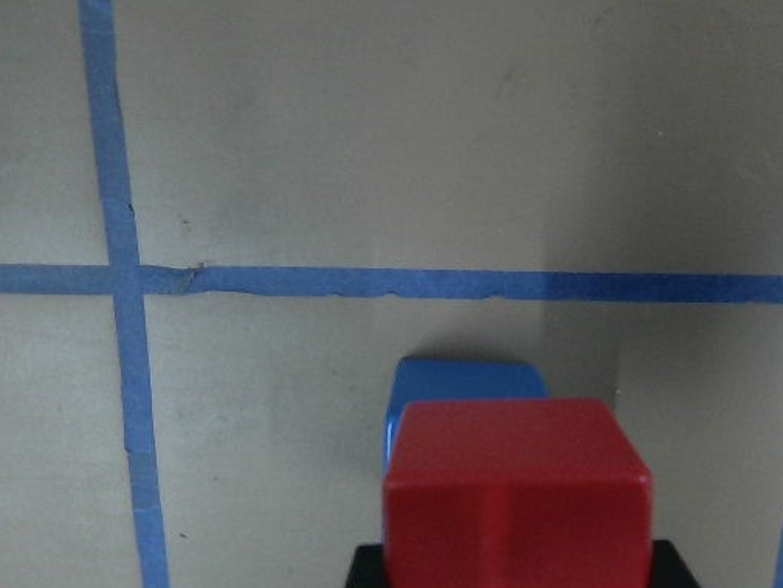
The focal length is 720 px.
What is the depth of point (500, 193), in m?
0.232
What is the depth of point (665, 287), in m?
0.242
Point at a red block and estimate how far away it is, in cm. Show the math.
Position in the image: (520, 500)
Opposite edges: (385, 546), (650, 546)
Span in the image = 650 - 385 = 265 px
True span ≈ 4.9 cm
Depth = focal length * true span / span in the image = 720 * 4.9 / 265 = 13.3 cm
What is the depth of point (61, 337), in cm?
24.2
